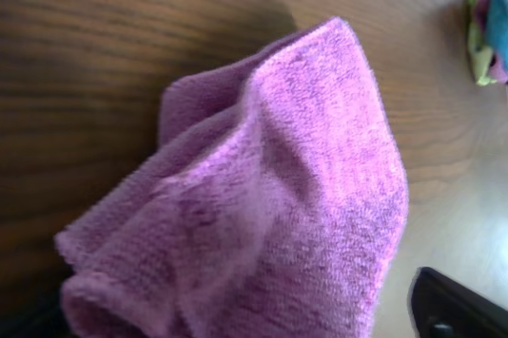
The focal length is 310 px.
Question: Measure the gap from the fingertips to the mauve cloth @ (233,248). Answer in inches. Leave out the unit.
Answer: 0.5

